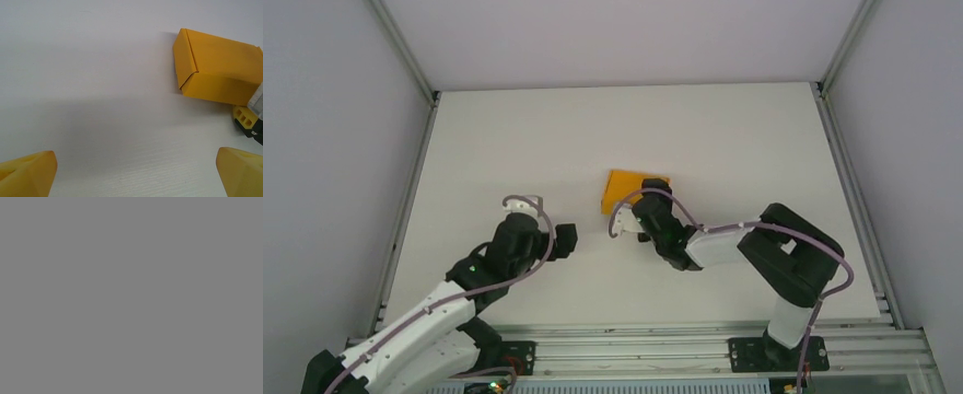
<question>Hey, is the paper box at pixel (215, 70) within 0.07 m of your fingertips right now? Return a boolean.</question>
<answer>false</answer>
